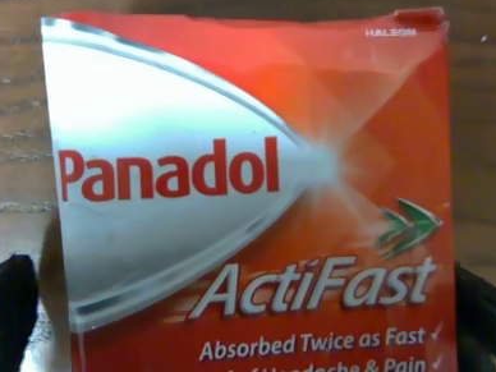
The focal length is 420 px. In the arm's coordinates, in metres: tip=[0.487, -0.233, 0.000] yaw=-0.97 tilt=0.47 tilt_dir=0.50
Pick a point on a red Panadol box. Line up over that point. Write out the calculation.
Red Panadol box: pixel (248, 193)
Where the gripper would land: (230, 292)
Offset right in the picture: about 0.001 m
Offset up in the picture: about 0.025 m
Picture right, in the arm's axes = (cos(yaw), sin(yaw)) = (cos(-0.97), sin(-0.97)) = (0.565, -0.825)
Picture up, in the arm's axes = (-sin(yaw), cos(yaw)) = (0.825, 0.565)
Move = offset right * picture right + offset up * picture up = 0.001 * (0.565, -0.825) + 0.025 * (0.825, 0.565) = (0.021, 0.013) m
Goal = tip + move = (0.487, -0.233) + (0.021, 0.013) = (0.508, -0.220) m
Length of the move = sqrt(0.021^2 + 0.013^2) = 0.025 m
Lined up already (within 0.02 m)? 0.025 >= 0.02, so no
